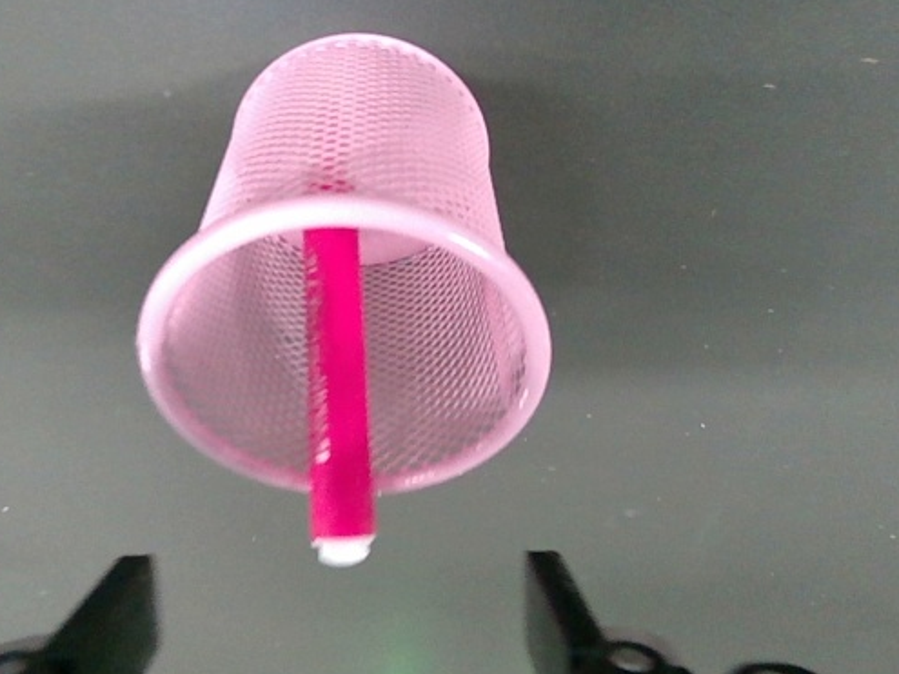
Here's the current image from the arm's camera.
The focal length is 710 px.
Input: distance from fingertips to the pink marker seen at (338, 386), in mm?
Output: Approx. 51mm
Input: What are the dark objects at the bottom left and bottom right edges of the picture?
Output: They appear to be the fingers of the gripper.
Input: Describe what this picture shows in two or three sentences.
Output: A pink mesh pen holder sits on a dark grey surface, with a bright pink, white-tipped marker or pen inside it. The dark tips of a gripper are visible at the bottom left and bottom right. Small pale specks are scattered over the surface.
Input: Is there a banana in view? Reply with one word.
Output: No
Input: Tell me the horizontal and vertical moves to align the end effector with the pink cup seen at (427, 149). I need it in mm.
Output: 19mm to the right; 104mm up
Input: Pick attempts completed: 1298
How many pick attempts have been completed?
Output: 1298 pick attempts have been completed.
